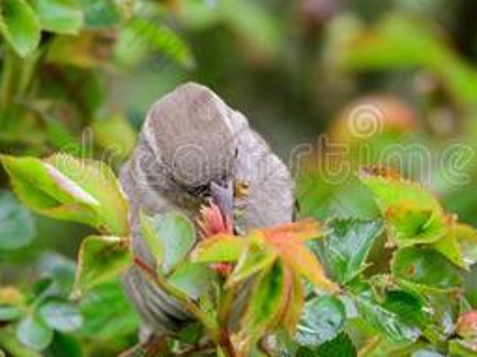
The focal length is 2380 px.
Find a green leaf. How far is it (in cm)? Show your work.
Location: (70, 191)
Endpoints: (2, 165), (128, 212)
Size in the image = sqrt((128 - 2)^2 + (212 - 165)^2) = 134 px
Actual size: about 3.4 cm
Distance = focal length * actual size / size in the image = 2380 * 3.4 / 134 = 60.4 cm
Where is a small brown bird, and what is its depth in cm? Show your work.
Location: (197, 182)
Endpoints: (144, 324), (227, 105)
Size in the image = sqrt((227 - 144)^2 + (324 - 105)^2) = 234 px
Actual size: about 6.4 cm
Distance = focal length * actual size / size in the image = 2380 * 6.4 / 234 = 65.1 cm
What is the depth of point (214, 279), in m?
0.608
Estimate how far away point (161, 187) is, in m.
0.659
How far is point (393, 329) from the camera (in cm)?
61.0
